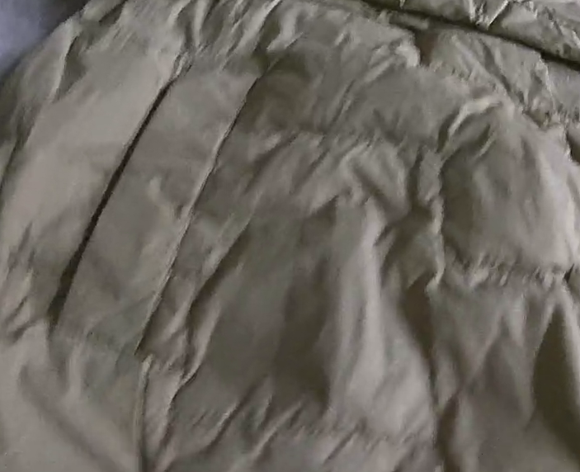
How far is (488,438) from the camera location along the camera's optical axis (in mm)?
151

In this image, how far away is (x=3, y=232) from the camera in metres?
0.176

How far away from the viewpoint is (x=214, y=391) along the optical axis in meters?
0.158

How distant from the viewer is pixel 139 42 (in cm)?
22.6

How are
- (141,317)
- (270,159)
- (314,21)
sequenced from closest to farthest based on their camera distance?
1. (141,317)
2. (270,159)
3. (314,21)

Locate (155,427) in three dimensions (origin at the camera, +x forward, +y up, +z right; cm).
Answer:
(14.7, -6.0, -4.2)

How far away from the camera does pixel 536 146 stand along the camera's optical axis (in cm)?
21.4

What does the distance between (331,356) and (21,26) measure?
248 millimetres

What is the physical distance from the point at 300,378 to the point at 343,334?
0.021 meters

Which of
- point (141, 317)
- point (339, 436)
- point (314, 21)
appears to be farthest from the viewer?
point (314, 21)

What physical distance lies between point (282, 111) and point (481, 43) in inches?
5.37

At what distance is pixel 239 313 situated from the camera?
0.567 feet

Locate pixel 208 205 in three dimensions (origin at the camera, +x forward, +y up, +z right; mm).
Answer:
(194, 12, -31)

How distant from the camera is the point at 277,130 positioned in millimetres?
211

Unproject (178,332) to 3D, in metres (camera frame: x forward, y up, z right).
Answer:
(0.171, -0.033, -0.039)

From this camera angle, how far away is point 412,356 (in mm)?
168

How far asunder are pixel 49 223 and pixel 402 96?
0.518 ft

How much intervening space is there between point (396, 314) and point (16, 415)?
13.2 centimetres

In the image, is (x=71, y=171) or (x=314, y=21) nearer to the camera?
(x=71, y=171)

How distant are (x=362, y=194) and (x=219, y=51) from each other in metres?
0.100

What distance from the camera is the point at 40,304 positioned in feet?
0.572

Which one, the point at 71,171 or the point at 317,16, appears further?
the point at 317,16

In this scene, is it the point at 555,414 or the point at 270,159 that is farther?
the point at 270,159
